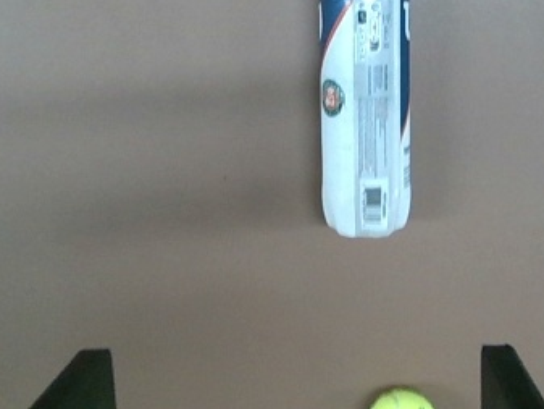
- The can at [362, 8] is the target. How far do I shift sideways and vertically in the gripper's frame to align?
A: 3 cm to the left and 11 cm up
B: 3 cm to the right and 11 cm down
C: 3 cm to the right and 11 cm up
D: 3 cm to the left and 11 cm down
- C: 3 cm to the right and 11 cm up
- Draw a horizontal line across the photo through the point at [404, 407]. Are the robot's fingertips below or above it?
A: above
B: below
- A: above
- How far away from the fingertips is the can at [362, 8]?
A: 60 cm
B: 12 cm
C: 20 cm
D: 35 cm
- D: 35 cm
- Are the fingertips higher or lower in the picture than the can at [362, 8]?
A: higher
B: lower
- B: lower
